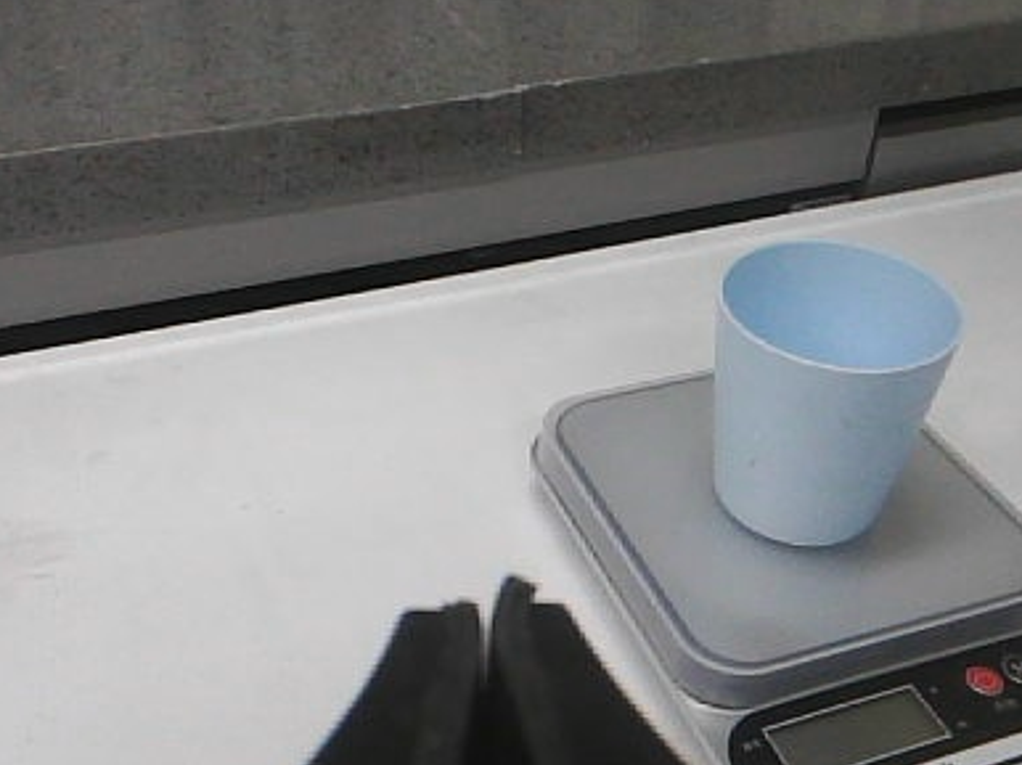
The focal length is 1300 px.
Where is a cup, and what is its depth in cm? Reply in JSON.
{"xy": [830, 393], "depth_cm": 38.8}
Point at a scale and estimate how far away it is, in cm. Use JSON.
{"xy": [853, 610], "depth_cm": 41.7}
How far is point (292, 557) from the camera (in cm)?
48.0
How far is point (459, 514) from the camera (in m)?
0.50
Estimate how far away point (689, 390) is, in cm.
50.8
